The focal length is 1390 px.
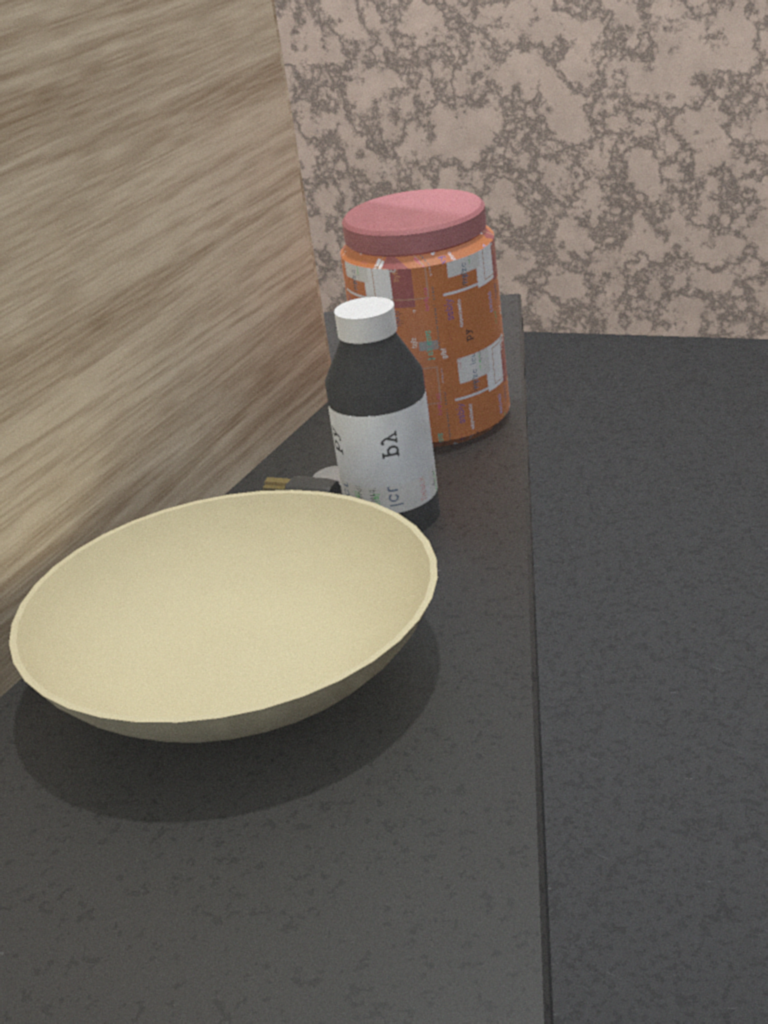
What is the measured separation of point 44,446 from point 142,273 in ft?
0.369

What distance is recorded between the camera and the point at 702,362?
2943 mm

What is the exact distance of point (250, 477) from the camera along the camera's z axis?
2.682ft

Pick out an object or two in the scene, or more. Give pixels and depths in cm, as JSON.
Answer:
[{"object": "bowl", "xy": [225, 614], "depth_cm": 67.7}, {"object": "jar", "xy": [437, 299], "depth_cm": 77.3}]

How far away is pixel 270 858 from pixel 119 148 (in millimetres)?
359

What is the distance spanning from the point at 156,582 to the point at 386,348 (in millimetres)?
163

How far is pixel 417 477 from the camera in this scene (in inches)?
28.33

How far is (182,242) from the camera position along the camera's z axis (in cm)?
73.9

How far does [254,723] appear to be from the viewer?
546 mm

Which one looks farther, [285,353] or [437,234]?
[285,353]

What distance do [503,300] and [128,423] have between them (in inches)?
15.68

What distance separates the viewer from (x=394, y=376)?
693 millimetres

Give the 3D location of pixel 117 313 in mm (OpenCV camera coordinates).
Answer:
(-133, -99, 696)

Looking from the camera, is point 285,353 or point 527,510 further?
point 285,353

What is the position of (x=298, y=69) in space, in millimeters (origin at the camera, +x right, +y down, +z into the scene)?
(-193, -1000, 3139)

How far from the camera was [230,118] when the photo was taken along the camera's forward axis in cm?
76.9

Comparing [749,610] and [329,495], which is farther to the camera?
[749,610]

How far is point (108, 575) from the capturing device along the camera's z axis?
2.221 ft
